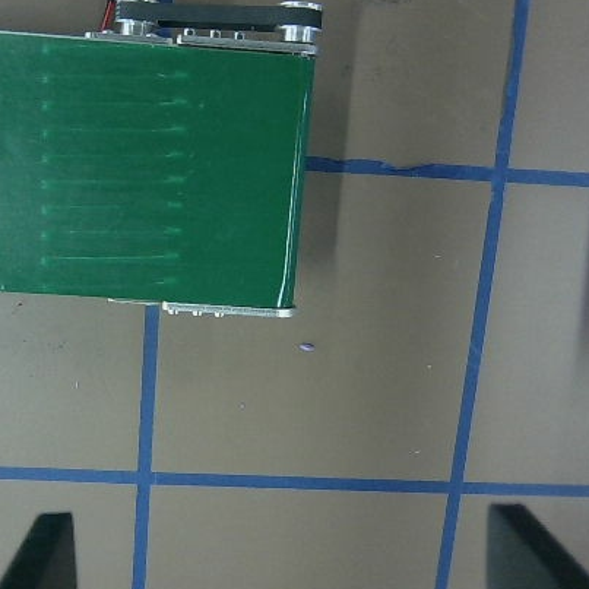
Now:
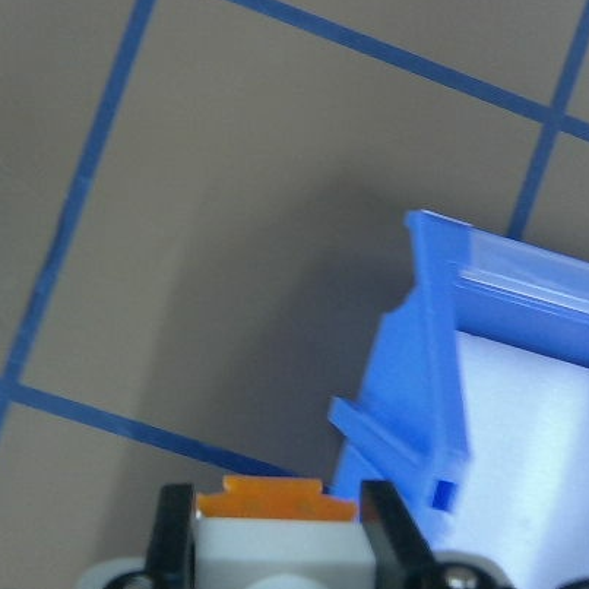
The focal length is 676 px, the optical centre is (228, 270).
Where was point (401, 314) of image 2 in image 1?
out of view
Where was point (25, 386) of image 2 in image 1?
[513, 169]
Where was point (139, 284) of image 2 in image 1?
[581, 67]
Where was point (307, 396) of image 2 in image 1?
out of view
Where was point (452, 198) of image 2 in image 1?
out of view
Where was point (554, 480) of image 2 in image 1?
out of view
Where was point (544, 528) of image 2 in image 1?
out of view
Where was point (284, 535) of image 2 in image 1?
out of view
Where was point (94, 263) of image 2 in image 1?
[544, 61]
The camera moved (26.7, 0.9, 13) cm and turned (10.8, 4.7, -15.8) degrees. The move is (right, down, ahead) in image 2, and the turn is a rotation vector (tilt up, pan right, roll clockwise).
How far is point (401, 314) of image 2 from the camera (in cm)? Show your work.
In image 1: out of view, so can't triangulate
Estimated depth ≈ 35.5 cm
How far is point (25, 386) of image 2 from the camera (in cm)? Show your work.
In image 1: (513, 169)
Lens distortion: small
Corrected for the turn = (513, 169) rotated by (-10.8, -4.7, 15.8) degrees = (449, 368)
Parallax in x = 449 − 25 = 424 px
Pixels from centre = 449 − 228 = 221 px
Depth = (focal length × move right − pixels from centre × move ahead) ÷ parallax = (676 × 26.7 − 221 × 13) ÷ 424 = (18049.2 − 2873) ÷ 424 = 15176.2 ÷ 424 = 35.8 cm
